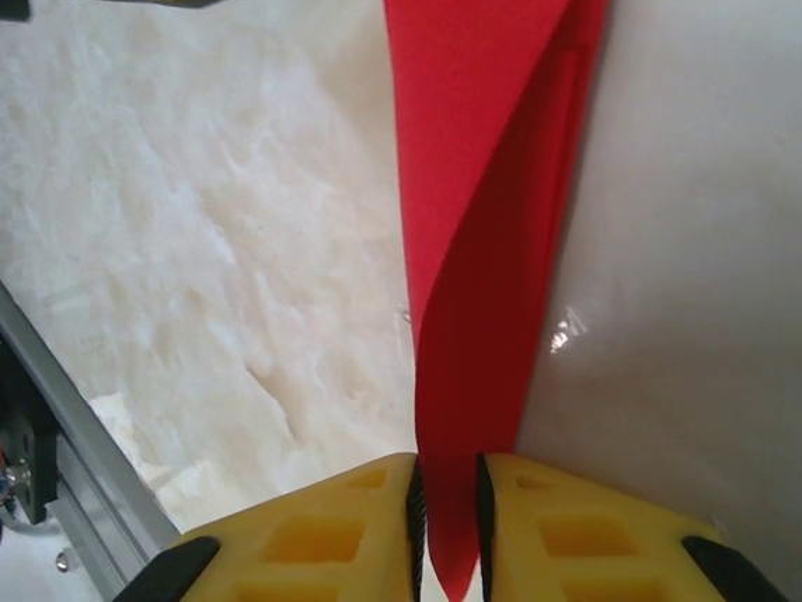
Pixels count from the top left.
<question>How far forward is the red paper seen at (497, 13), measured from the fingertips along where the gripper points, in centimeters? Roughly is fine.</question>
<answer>2 cm</answer>
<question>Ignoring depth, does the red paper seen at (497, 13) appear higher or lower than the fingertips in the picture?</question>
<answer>higher</answer>
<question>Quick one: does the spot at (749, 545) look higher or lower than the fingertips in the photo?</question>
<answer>lower</answer>
